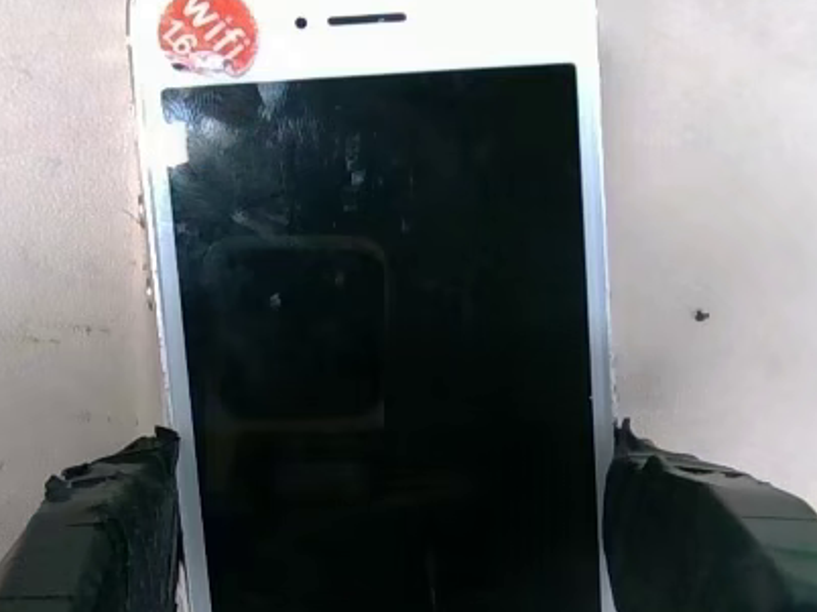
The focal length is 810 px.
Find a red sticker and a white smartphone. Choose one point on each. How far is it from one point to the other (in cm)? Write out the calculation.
Red sticker: pixel (208, 31), depth ~ 9.0 cm
White smartphone: pixel (370, 104), depth ~ 9.1 cm
Difference across the image ~ 2.0 cm
Depth difference = 9.1 - 9.0 = 0.1 cm
Distance = sqrt(difference across the image**2 + depth difference**2) = sqrt(2.0**2 + 0.1**2) = 2.0 cm
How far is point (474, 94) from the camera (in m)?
0.09
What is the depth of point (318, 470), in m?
0.10
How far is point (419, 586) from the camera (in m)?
0.10
